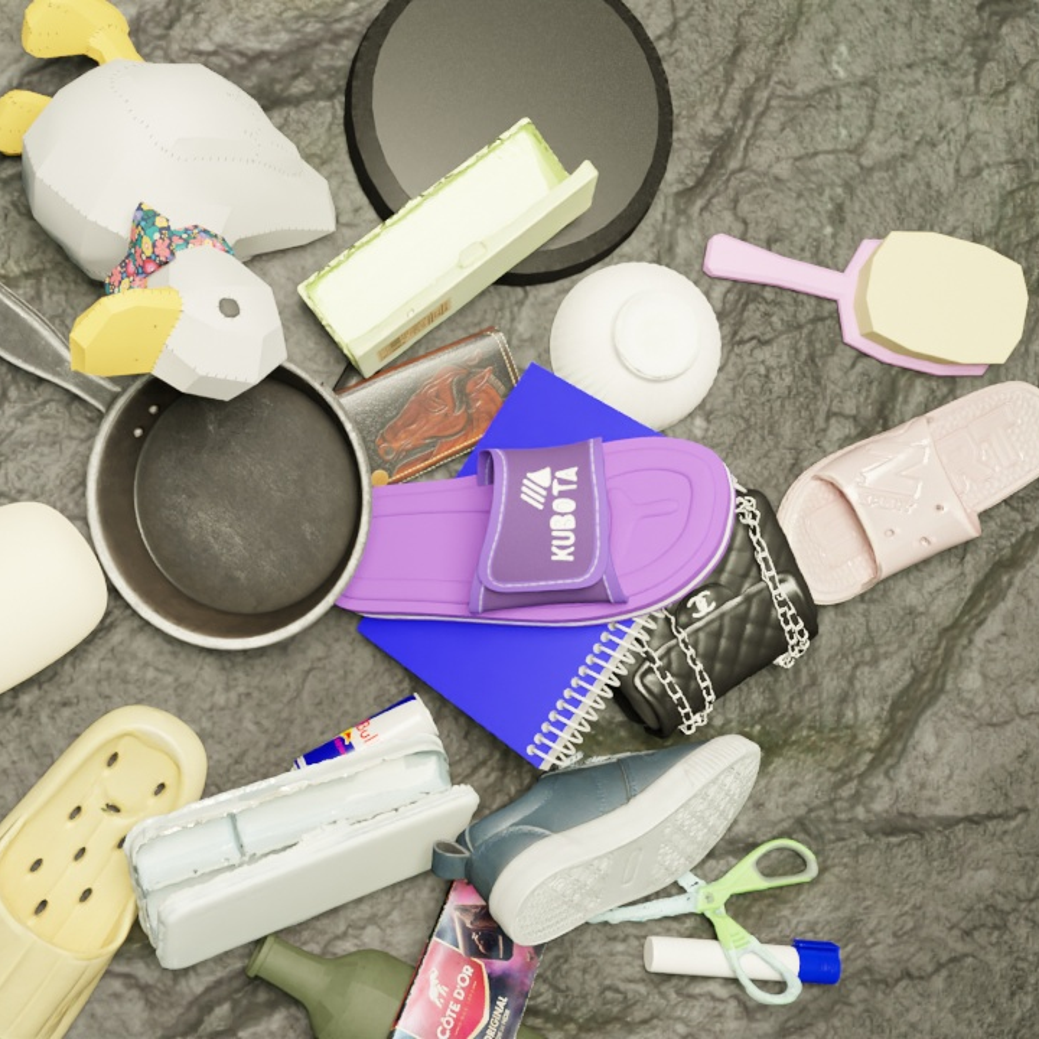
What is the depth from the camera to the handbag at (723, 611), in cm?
86.0
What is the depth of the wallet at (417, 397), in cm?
87.3
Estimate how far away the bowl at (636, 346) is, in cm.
88.6
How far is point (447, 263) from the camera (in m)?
0.789
